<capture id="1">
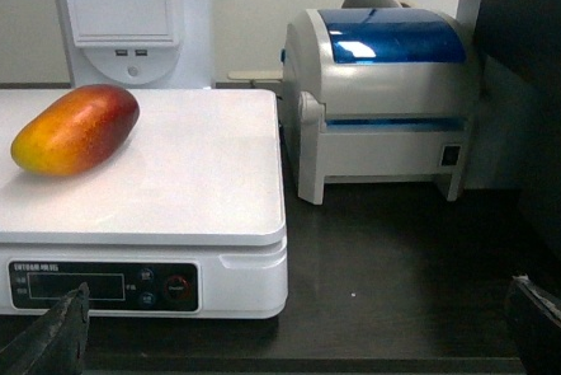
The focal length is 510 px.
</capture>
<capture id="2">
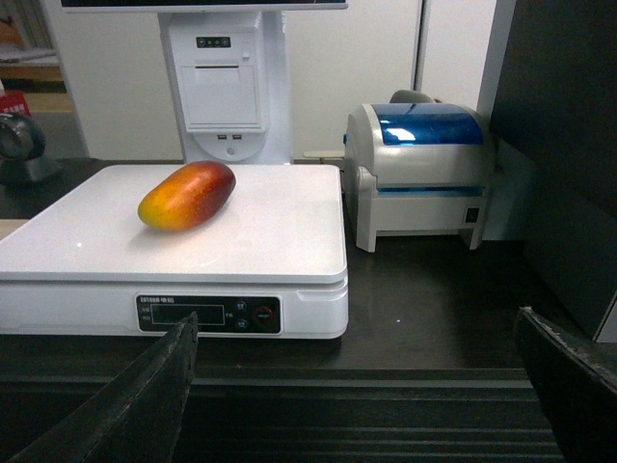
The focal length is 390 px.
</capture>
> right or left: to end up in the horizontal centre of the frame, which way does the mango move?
Right.
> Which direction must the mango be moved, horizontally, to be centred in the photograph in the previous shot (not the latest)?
Right.
